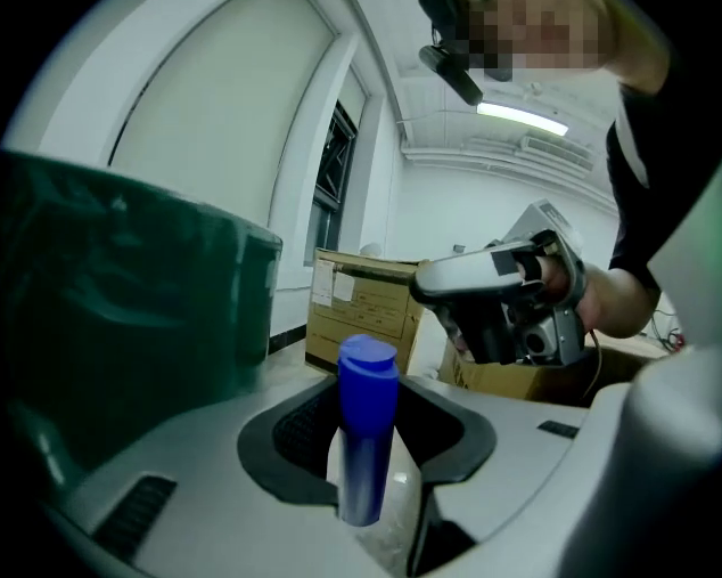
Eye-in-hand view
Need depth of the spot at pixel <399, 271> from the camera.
About 21.9 inches
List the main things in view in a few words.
Blue cylindrical object, dark green container, cardboard boxes, person holding a device
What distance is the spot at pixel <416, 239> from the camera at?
About 109.5 inches
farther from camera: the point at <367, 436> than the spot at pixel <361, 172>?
No
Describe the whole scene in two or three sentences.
A wide fisheye view shows an indoor room with white walls, a window and a lit ceiling lamp. An upright blue object stands in front of the camera, with a large dark green container on the left and cardboard boxes behind. On the right, a person in a dark top holds a grey and black handheld device.
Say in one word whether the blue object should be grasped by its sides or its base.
Sides
